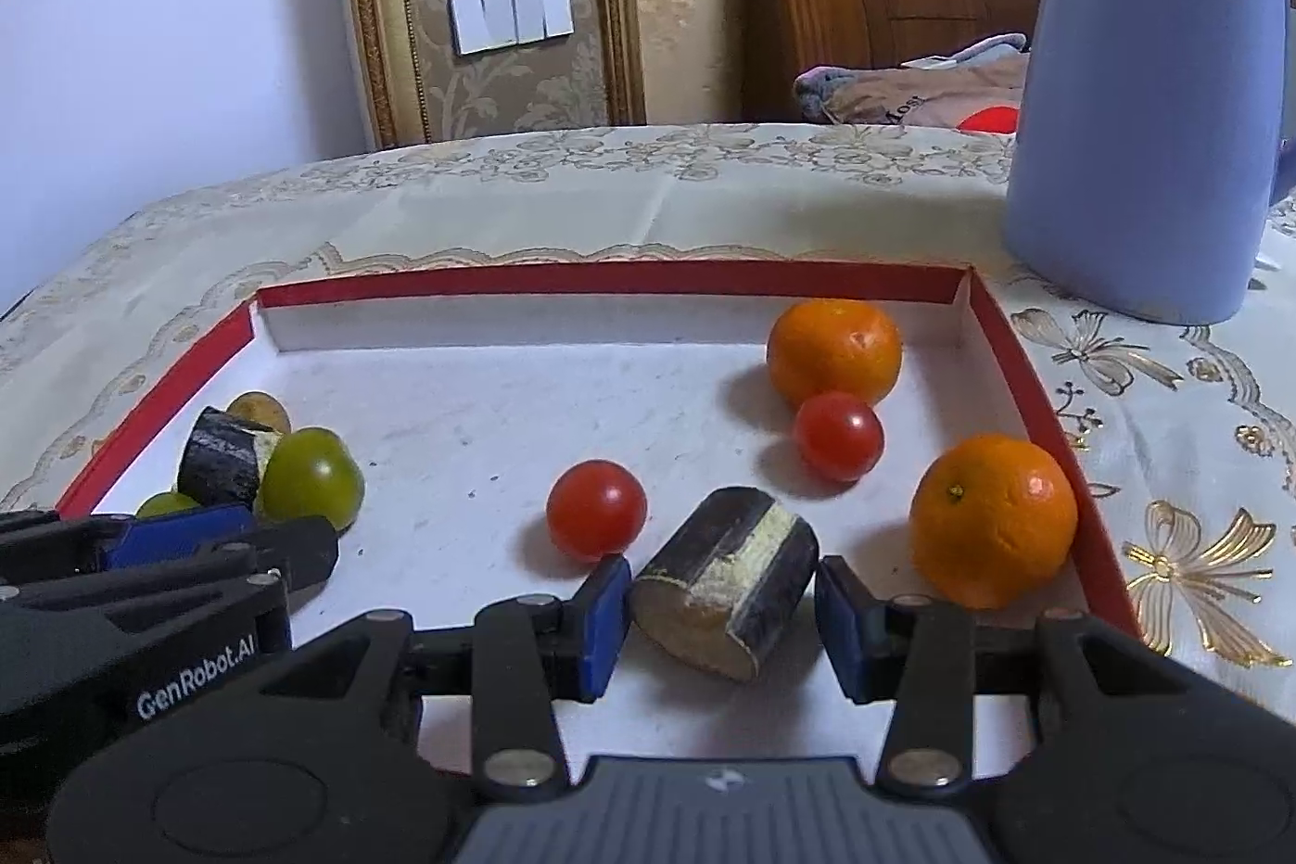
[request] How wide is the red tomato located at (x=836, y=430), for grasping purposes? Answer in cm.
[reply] Close to 2.5cm.
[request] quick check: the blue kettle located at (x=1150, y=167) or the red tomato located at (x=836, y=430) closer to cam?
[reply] The red tomato is in front.
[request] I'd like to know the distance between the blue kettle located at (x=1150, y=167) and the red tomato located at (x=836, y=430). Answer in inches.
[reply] My estimate is 8.1in.
